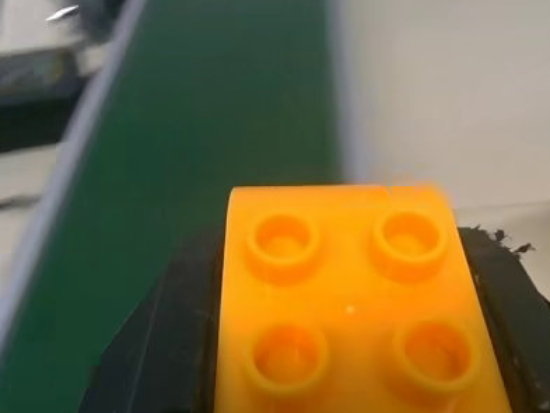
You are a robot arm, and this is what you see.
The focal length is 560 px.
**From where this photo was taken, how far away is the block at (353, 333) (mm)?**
I'd say 66 millimeters.

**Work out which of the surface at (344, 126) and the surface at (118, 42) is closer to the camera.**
The surface at (344, 126) sits closer.

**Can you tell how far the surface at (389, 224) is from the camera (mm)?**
Maybe 75 millimeters.

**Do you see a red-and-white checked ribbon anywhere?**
No

